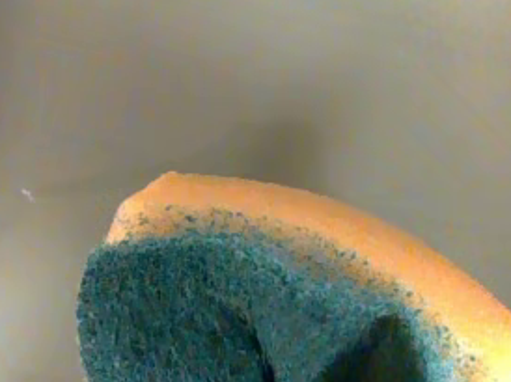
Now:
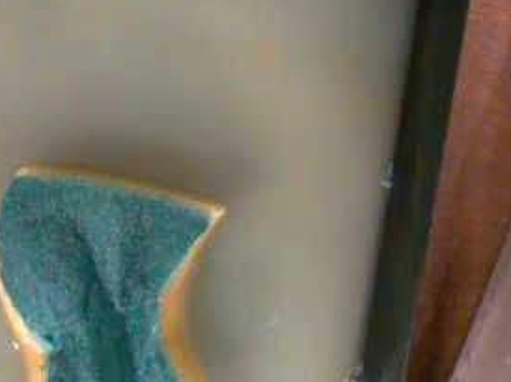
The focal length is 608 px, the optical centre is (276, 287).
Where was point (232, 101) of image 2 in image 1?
[441, 67]
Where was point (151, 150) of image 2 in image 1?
[307, 137]
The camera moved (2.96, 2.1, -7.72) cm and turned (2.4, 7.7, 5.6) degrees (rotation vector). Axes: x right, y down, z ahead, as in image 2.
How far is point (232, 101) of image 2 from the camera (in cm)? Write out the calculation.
Same point in image 1: (441, 67)
Lens distortion: small
With the camera's turn undone = (441, 67) rotated by (-2.4, -7.7, -5.6) degrees = (334, 90)
Parallax in x = 334 − 232 = 102 px
Pixels from centre = 334 − 276 = 58 px
Depth = (focal length × move right − pixels from centre × move ahead) / parallax = (608 × 2.96 − 58 × (-7.72)) / 102 = (1799.68 − (-447.76)) / 102 = 2247.44 / 102 = 22.0 cm
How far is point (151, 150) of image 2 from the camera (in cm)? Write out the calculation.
Same point in image 1: (307, 137)
Lens distortion: small
With the camera's turn undone = (307, 137) rotated by (-2.4, -7.7, -5.6) degrees = (212, 165)
Parallax in x = 212 − 151 = 61 px
Pixels from centre = 212 − 276 = -64 px
Depth = (focal length × move right − pixels from centre × move ahead) / parallax = (608 × 2.96 − (-64) × (-7.72)) / 61 = (1799.68 − 494.08) / 61 = 1305.6 / 61 = 21.4 cm
